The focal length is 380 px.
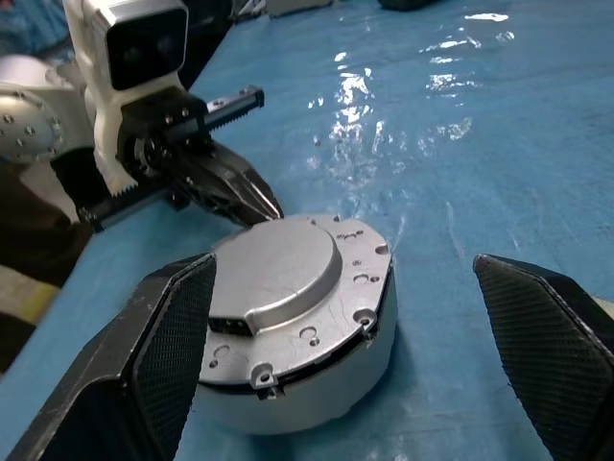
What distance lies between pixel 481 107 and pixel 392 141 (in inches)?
2.90

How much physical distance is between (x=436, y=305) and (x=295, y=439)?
80 millimetres

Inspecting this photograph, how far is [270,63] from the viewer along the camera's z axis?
17.75 inches

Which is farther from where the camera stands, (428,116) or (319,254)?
(428,116)

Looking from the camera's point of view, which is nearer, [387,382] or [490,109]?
[387,382]

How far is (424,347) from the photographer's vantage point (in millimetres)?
151

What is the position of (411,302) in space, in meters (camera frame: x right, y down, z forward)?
(0.048, 0.031, 0.169)

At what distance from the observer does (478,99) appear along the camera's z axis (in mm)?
285

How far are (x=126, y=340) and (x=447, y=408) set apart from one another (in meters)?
0.114

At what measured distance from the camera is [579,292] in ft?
0.241

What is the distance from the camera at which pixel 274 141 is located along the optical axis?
0.989 ft

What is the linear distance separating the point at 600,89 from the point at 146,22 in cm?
29.3

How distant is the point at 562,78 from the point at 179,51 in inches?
10.93

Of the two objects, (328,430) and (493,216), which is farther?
(493,216)

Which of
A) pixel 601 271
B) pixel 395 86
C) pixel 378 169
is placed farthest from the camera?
pixel 395 86

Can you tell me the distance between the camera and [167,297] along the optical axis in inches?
2.88

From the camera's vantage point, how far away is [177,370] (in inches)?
2.85

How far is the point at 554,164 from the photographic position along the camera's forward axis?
0.705 ft

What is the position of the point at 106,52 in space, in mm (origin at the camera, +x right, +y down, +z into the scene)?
(-85, -78, 162)

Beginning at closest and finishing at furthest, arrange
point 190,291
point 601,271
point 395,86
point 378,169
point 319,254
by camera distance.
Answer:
point 190,291 < point 319,254 < point 601,271 < point 378,169 < point 395,86

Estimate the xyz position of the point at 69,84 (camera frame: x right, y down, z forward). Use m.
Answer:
(-0.146, -0.092, 0.234)

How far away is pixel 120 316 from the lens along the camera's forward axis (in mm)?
69

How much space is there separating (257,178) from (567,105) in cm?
22.5
